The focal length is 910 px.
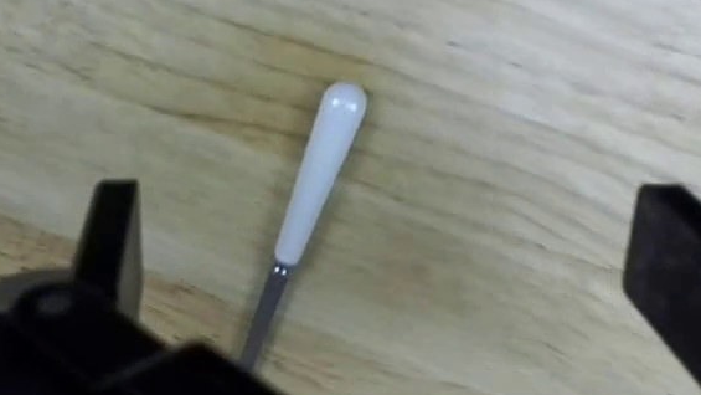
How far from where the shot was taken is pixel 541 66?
0.952 ft

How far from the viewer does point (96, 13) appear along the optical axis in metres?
0.29

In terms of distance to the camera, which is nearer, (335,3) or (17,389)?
(17,389)

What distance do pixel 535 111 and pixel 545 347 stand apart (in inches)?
2.93

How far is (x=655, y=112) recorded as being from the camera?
29.3 centimetres

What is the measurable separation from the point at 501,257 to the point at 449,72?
0.06 meters

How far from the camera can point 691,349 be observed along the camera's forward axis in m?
0.15

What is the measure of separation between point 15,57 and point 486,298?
0.563 feet

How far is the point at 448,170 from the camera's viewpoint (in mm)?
295

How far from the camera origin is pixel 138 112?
0.955 ft

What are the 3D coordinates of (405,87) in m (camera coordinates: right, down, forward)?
(0.017, -0.035, 0.291)

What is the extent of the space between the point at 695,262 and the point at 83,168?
7.95 inches

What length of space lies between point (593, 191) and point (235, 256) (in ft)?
0.37

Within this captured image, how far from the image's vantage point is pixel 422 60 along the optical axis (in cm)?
28.9

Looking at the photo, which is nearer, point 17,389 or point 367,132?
point 17,389

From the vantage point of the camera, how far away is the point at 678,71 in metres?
0.29

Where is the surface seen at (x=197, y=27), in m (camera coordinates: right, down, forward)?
(-0.049, -0.055, 0.287)

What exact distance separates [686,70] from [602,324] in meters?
0.08

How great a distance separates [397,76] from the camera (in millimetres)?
290

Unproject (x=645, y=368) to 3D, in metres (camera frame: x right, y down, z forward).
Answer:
(0.090, 0.052, 0.305)
